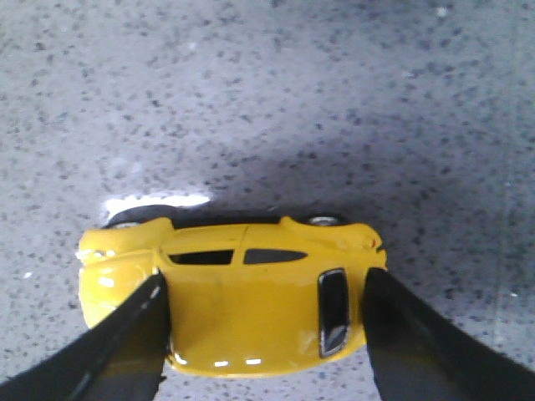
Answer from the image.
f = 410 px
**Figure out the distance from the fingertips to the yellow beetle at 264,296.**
5 millimetres.

